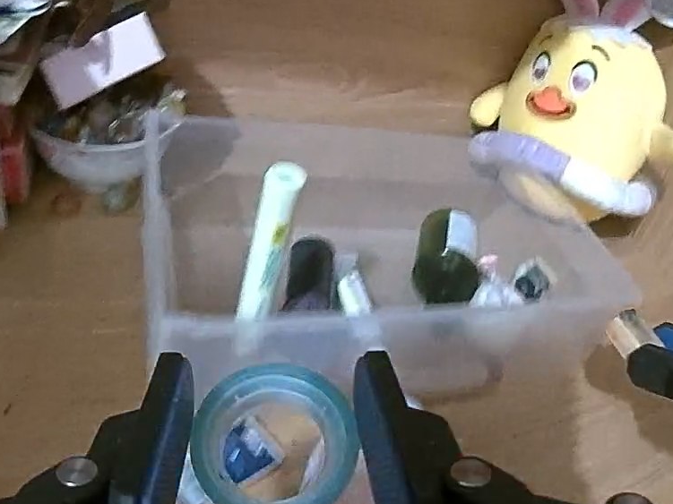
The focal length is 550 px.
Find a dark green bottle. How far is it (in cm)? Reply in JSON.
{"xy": [447, 275], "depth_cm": 30.4}
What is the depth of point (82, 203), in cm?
35.3
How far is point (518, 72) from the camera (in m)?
0.440
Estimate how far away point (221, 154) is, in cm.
32.8
